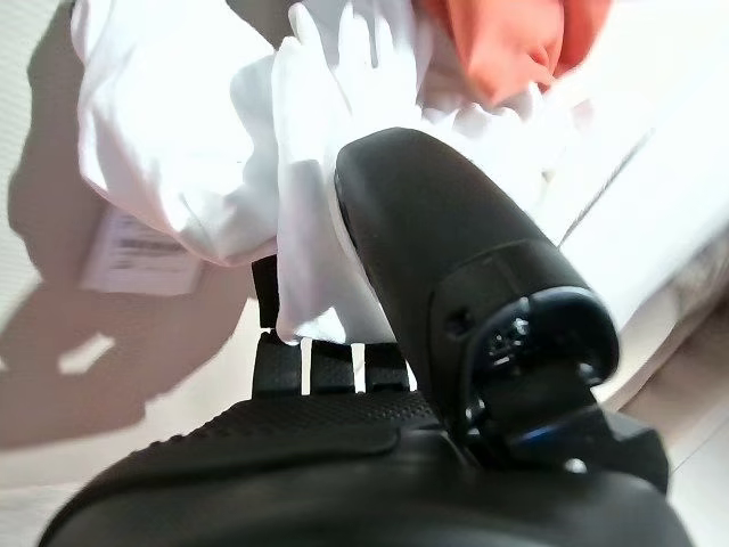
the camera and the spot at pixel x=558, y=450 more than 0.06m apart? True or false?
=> False
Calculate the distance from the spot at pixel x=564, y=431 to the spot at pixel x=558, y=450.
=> They're about 0.3cm apart.
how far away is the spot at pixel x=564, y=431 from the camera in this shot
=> Around 4.7cm.
